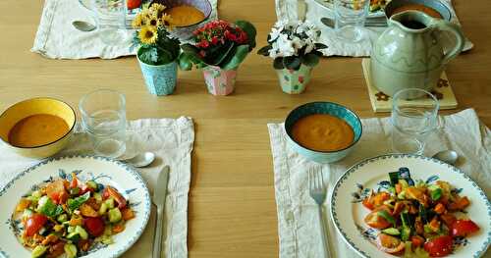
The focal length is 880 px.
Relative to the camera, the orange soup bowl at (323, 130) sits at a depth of 1.7m.
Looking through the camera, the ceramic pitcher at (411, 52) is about 1.8m away.
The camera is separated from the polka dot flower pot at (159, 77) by 1.8m.
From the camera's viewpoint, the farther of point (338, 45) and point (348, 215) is point (338, 45).
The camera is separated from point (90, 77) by 1.9m.
